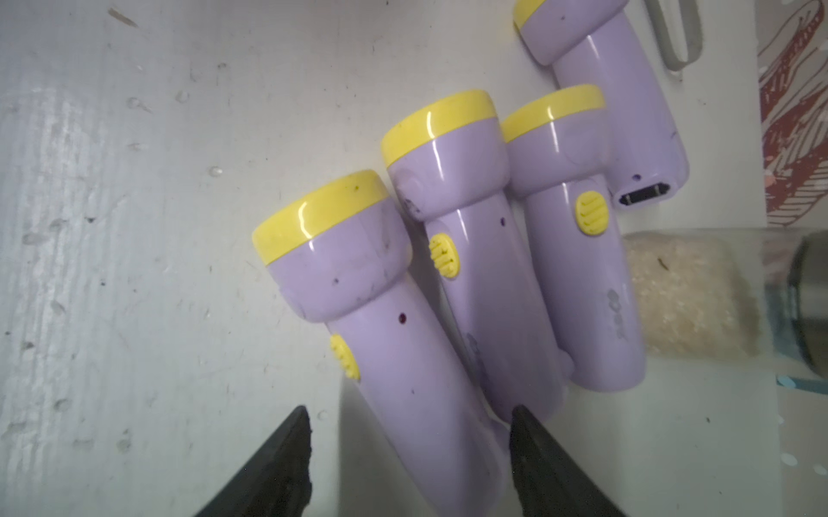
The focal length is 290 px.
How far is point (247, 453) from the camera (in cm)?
10.8
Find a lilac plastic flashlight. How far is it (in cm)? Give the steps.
Location: (556, 133)
Endpoints: (551, 94), (598, 390)
Span in pixels = sqrt((598 - 551)^2 + (390 - 94)^2) = 300 px
Physical span ≈ 11.7 cm
Distance = focal length * physical span / span in pixels = 290 * 11.7 / 300 = 11.3 cm
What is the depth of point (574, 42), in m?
0.135
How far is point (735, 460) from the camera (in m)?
0.206
